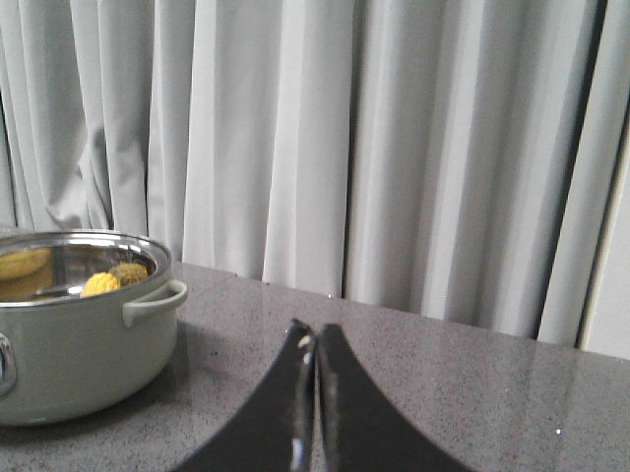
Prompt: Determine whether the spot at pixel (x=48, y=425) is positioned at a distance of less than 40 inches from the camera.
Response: yep

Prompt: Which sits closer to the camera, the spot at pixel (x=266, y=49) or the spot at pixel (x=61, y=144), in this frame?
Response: spot at pixel (x=266, y=49)

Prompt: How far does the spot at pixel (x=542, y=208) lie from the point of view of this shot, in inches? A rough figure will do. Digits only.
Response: 27

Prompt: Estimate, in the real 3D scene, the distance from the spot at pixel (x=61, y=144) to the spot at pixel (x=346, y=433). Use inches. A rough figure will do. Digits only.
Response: 43

